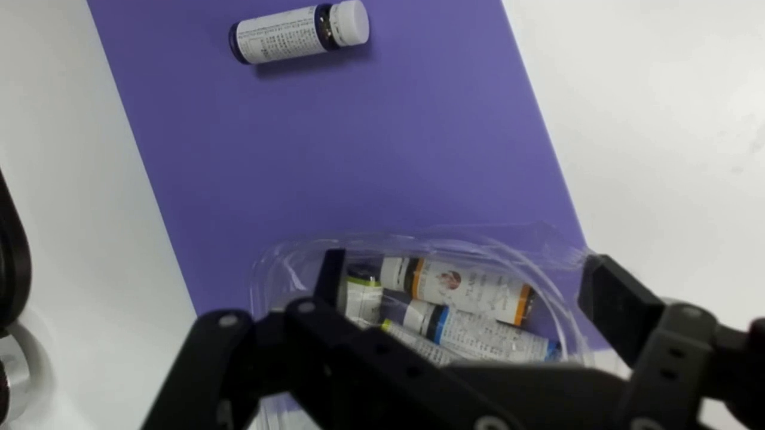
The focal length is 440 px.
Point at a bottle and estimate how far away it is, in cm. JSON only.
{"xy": [312, 30], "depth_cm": 23.2}
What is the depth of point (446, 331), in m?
0.23
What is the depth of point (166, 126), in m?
0.31
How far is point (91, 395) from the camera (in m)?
0.37
